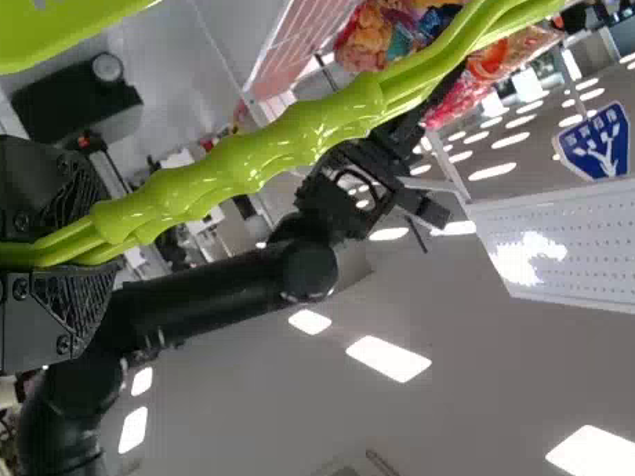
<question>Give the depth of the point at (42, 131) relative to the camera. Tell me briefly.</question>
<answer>Around 2.653 m.</answer>
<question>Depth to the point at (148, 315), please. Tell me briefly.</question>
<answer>Maybe 0.533 m.</answer>
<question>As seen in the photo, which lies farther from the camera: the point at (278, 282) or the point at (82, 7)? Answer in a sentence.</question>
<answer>The point at (278, 282) sits farther back.</answer>
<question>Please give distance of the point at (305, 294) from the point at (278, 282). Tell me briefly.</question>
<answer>Roughly 0.033 m in a straight line.</answer>
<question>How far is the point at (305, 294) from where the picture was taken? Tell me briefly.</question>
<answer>0.578 m from the camera.</answer>
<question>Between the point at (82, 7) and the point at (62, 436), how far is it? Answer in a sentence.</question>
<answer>It comes to 0.357 m.</answer>
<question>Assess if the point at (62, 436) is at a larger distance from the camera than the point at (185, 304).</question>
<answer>No.</answer>
